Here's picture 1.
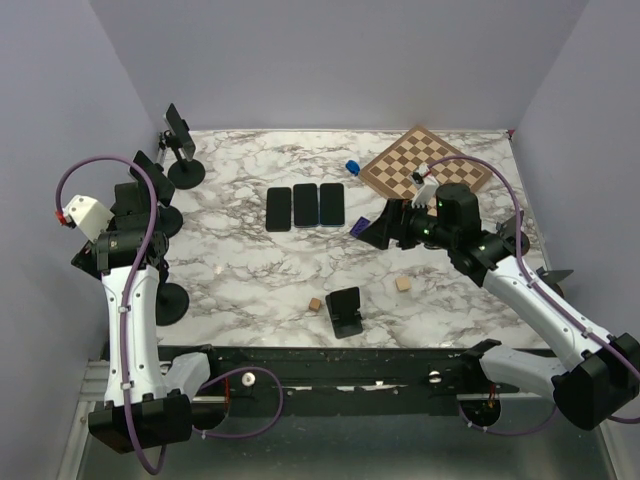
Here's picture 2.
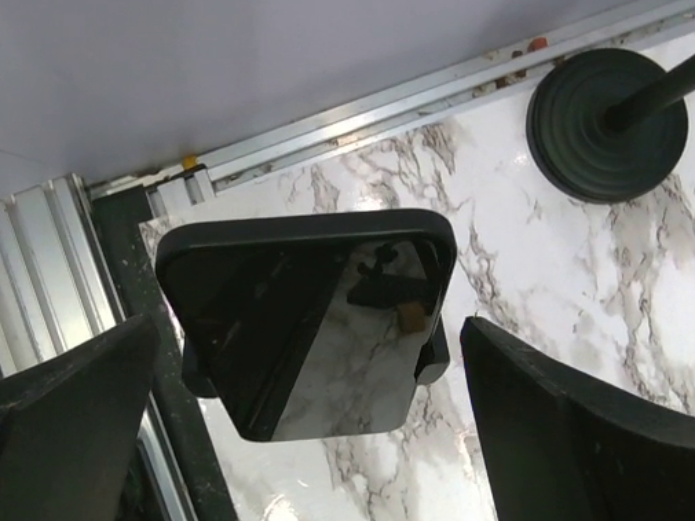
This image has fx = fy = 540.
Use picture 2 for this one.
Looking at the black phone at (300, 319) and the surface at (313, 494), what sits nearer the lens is the black phone at (300, 319).
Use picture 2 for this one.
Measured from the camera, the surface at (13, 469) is 81 mm away.
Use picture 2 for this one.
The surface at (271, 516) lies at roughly 376 mm from the camera.
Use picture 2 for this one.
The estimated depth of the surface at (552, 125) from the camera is 386 mm.
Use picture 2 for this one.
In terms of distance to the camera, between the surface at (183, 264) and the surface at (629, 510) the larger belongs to the surface at (183, 264).
